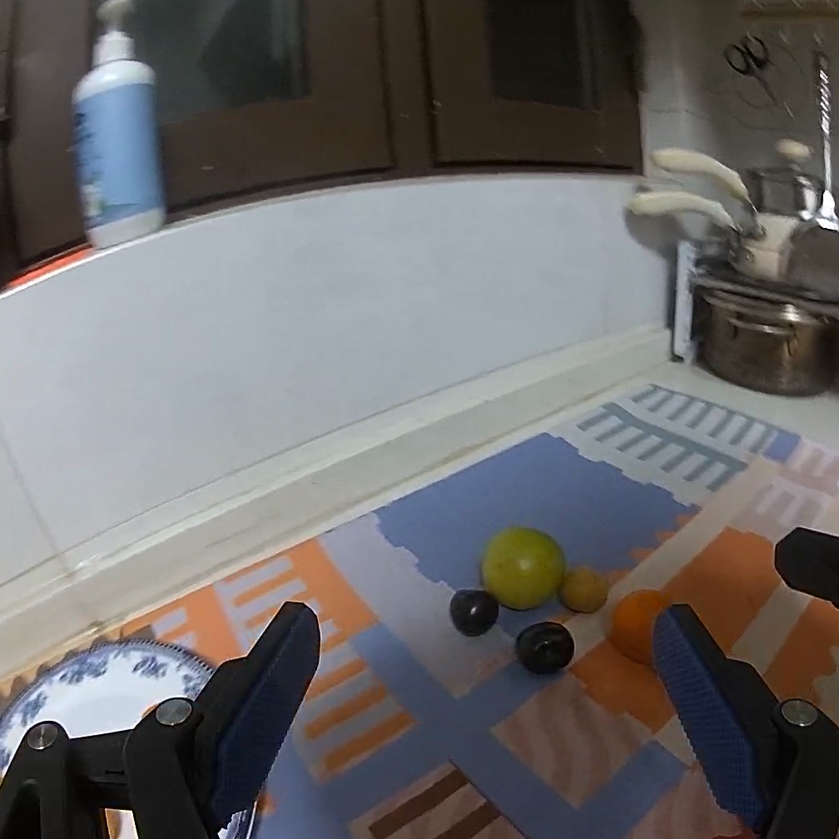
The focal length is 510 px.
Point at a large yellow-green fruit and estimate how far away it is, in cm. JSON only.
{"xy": [522, 560], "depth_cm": 28.6}
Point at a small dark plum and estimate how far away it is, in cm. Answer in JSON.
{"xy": [544, 646], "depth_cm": 25.3}
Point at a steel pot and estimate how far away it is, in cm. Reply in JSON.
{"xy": [762, 345], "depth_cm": 52.7}
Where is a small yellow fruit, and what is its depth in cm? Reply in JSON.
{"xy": [586, 586], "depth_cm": 28.8}
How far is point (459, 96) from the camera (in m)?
0.41
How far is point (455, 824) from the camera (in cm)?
18.9
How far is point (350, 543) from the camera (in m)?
0.37
